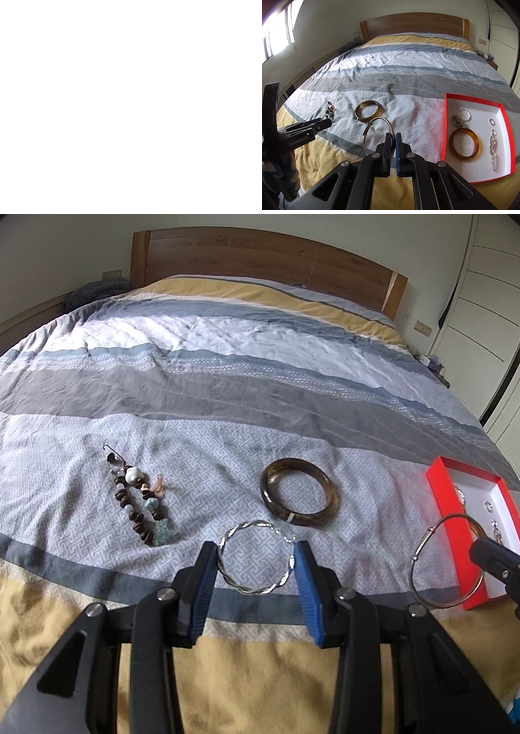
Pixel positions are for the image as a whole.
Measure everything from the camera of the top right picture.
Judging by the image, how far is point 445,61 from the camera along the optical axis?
0.488m

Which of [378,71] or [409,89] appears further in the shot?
[378,71]

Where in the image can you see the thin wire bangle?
[378,129]

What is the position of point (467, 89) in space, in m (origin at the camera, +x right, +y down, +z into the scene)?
(0.269, -0.075, 0.283)

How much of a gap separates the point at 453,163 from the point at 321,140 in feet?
1.086

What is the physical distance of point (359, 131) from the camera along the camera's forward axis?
9.06 inches

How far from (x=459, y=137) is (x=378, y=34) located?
73.04 inches

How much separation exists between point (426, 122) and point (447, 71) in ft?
1.064

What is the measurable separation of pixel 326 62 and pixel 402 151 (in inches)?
75.12

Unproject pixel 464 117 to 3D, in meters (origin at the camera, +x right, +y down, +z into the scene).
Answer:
(0.184, 0.019, 0.208)

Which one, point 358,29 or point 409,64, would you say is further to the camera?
point 358,29

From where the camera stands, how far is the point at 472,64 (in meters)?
0.469

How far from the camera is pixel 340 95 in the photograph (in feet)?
1.139

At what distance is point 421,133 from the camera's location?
0.677 ft

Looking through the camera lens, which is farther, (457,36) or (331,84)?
(457,36)

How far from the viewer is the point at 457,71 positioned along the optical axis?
1.272ft

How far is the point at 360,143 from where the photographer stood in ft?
0.680

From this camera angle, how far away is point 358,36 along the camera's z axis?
58.40 inches
